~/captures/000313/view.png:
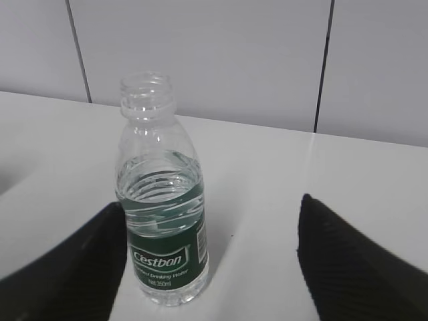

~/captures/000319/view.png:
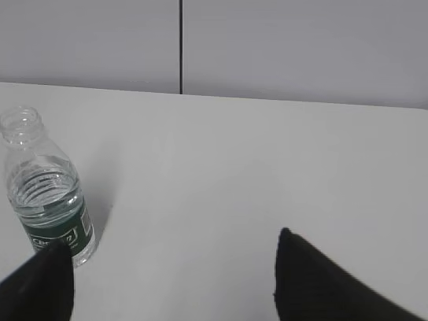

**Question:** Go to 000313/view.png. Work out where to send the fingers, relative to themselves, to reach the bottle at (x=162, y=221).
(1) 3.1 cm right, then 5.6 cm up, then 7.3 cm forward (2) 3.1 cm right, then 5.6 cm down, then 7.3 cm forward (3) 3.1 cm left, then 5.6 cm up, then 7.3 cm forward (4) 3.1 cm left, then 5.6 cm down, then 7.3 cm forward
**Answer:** (4) 3.1 cm left, then 5.6 cm down, then 7.3 cm forward

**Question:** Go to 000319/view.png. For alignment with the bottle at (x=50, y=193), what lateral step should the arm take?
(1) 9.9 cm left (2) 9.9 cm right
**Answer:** (1) 9.9 cm left

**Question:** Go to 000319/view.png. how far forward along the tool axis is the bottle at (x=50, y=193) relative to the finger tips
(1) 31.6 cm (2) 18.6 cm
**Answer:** (2) 18.6 cm

